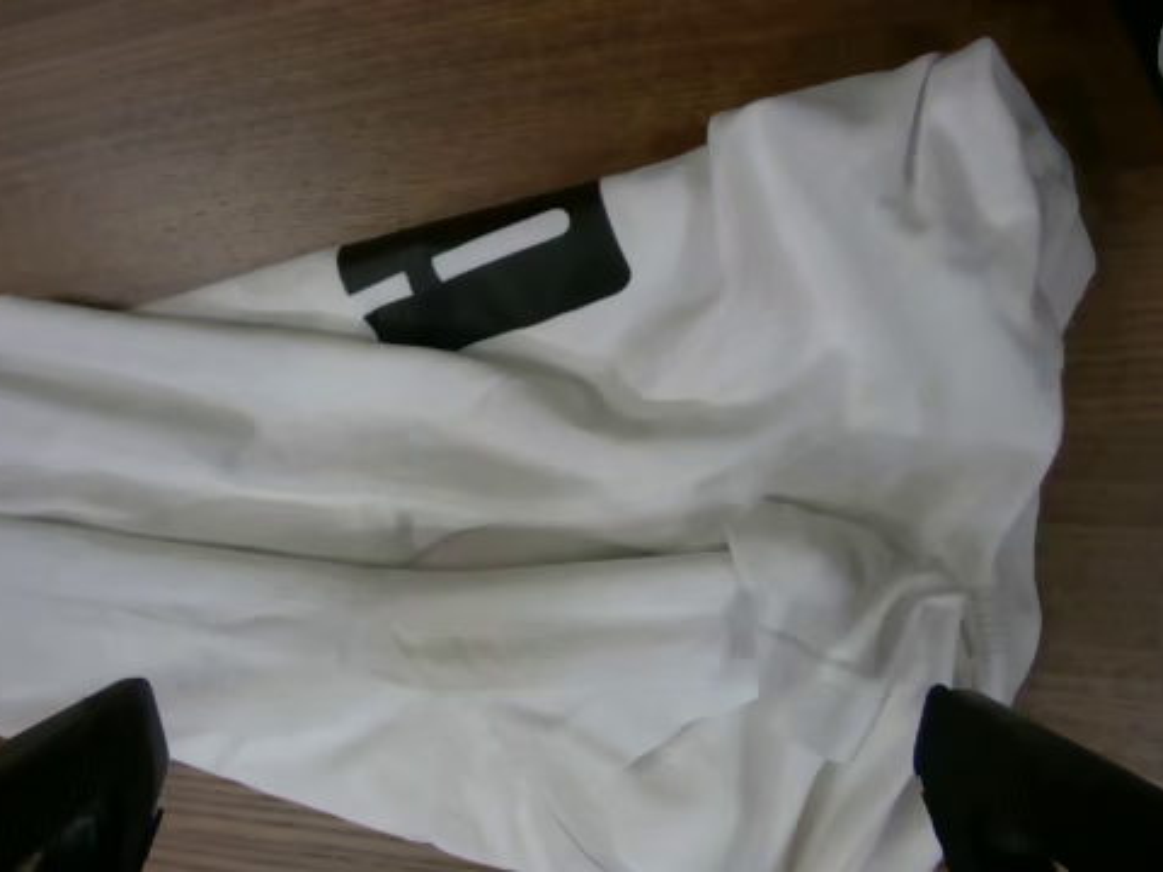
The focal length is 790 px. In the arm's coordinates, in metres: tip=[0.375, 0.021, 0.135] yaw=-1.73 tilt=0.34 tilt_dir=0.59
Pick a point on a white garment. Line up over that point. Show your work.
White garment: pixel (728, 461)
Spot straight below the gripper: (666, 482)
Gap right in the picture ≈ 0.016 m
Gap up in the picture ≈ 0.007 m
Picture right, in the arm's axes = (cos(yaw), sin(yaw)) = (cos(-1.73), sin(-1.73)) = (-0.159, -0.987)
Picture up, in the arm's axes = (-sin(yaw), cos(yaw)) = (0.987, -0.159)
Move = gap right * picture right + gap up * picture up = 0.016 * (-0.159, -0.987) + 0.007 * (0.987, -0.159) = (0.004, -0.017) m
Goal = tip + move = (0.375, 0.021) + (0.004, -0.017) = (0.379, 0.004) m
Length of the move = sqrt(0.004^2 + (-0.017)^2) = 0.017 m
Lined up to begin with (within 0.02 m)? 0.017 < 0.02, so yes
